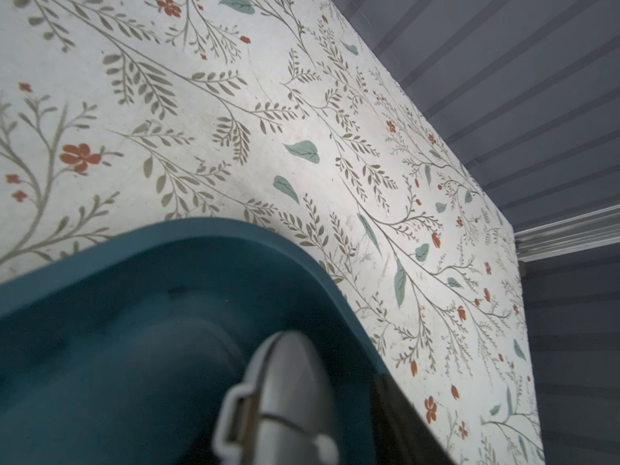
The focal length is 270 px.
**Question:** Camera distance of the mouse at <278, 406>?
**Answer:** 74 millimeters

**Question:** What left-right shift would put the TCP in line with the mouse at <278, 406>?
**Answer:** left 12 millimeters

